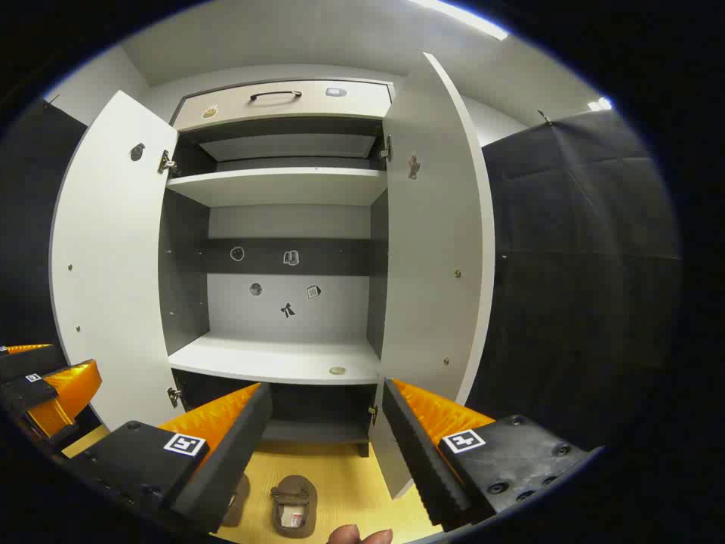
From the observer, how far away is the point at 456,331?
0.701ft

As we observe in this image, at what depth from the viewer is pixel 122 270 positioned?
241mm

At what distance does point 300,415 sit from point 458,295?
55.3cm

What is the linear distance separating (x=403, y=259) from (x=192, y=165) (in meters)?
0.560

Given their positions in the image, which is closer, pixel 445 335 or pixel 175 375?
pixel 445 335

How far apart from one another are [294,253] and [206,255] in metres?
0.280

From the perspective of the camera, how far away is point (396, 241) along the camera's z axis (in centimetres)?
39.8

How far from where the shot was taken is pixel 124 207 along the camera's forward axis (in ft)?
0.744

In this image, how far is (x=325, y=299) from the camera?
0.713m

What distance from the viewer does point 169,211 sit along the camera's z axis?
389 mm

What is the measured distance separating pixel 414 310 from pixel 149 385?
1.645 feet

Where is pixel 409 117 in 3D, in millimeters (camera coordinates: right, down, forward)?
(83, -261, 291)

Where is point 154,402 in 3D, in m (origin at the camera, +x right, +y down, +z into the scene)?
(-0.392, 0.296, 0.271)

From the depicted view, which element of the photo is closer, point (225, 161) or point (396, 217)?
point (396, 217)

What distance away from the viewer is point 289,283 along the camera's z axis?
69.2 cm

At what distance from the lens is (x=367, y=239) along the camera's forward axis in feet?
2.391

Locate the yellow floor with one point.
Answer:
[351, 472]

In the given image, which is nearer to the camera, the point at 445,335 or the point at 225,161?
the point at 445,335
